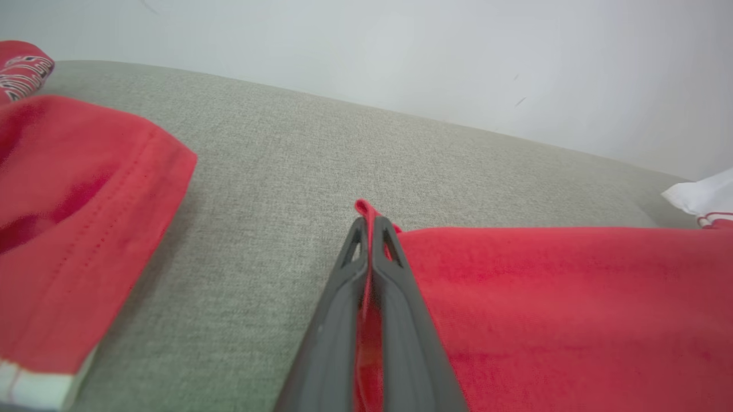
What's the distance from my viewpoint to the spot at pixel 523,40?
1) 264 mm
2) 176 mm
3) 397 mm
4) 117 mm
3

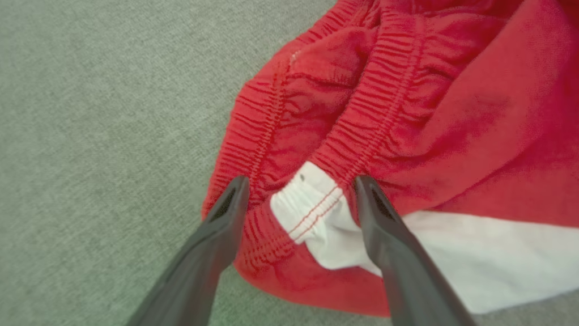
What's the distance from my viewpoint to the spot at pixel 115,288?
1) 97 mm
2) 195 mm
1

